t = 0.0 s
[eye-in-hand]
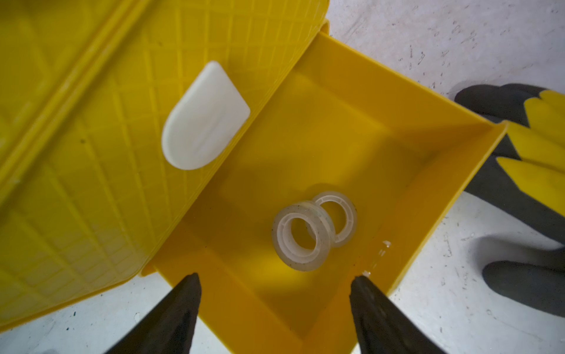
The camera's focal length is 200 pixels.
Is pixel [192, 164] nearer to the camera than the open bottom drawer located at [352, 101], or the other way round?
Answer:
Pixel [192, 164].
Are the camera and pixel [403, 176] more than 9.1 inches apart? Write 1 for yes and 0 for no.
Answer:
0
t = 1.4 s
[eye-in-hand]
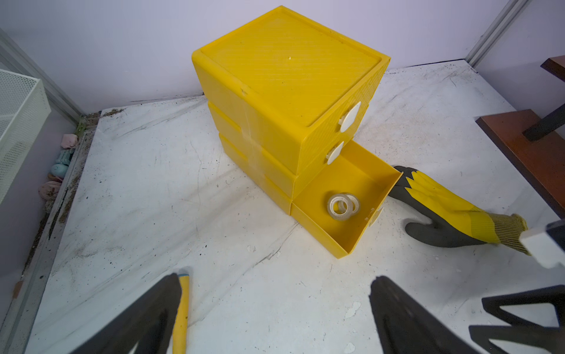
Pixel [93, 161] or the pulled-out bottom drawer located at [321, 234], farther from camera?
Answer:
Pixel [93, 161].
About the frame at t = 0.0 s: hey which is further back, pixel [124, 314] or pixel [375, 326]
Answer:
Pixel [124, 314].
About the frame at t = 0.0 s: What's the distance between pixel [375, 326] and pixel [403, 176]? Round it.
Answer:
5 inches.
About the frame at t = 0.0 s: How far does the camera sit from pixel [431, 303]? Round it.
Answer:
6 inches.
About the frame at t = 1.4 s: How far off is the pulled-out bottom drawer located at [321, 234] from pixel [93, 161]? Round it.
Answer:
21 inches.
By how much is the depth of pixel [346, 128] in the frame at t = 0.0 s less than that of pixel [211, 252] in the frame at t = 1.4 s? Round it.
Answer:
7 inches.
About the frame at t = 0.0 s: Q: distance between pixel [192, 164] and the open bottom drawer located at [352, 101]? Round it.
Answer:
6 inches.
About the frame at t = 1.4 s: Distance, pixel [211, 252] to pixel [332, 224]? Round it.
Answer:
9 inches.
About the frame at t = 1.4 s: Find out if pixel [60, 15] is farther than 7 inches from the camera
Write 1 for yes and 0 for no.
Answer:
1
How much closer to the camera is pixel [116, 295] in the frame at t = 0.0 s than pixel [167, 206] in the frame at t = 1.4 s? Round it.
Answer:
8 inches.
